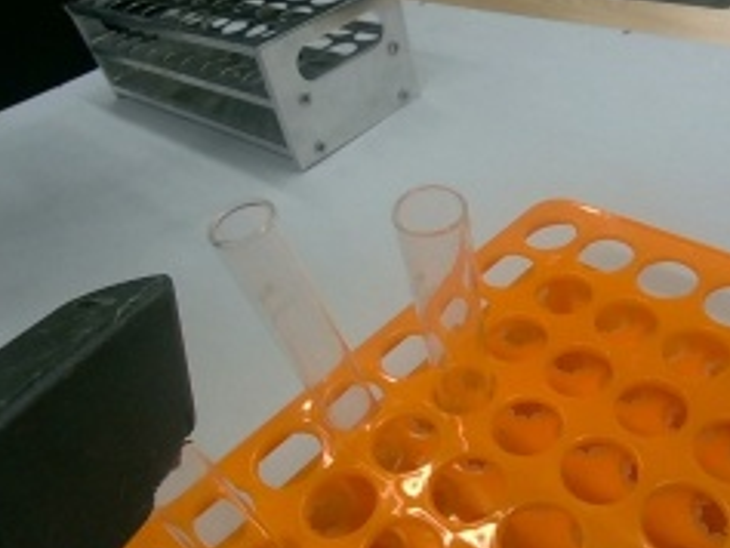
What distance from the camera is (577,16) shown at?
0.528 meters

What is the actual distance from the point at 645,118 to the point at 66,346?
1.139ft

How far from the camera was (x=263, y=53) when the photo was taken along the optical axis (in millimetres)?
358

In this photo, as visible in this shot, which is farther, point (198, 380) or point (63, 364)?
point (198, 380)

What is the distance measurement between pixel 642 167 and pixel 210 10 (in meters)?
0.269

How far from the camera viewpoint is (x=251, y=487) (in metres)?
0.176

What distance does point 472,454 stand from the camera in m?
0.164

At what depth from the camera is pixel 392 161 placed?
384mm

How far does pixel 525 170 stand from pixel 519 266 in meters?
0.136

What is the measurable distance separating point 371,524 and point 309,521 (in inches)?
0.67

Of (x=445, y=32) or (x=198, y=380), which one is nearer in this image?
(x=198, y=380)

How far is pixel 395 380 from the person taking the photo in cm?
19.1

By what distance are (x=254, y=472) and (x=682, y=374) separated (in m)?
0.116

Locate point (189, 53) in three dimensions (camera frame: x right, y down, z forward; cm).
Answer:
(-10.4, -13.3, 43.3)

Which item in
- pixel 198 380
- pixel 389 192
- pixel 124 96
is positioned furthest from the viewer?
pixel 124 96

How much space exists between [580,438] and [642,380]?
2.4 centimetres

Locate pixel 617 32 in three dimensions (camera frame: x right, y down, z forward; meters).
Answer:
(0.173, -0.167, 0.444)

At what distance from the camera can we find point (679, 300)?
0.183 metres

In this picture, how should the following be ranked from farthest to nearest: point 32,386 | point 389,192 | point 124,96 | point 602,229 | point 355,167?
point 124,96 > point 355,167 > point 389,192 > point 602,229 > point 32,386

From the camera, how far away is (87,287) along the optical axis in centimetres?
36.3

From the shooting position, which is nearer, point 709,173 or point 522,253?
point 522,253

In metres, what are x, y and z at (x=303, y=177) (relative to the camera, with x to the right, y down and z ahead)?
(-0.033, -0.055, 0.395)

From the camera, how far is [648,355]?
0.560 ft
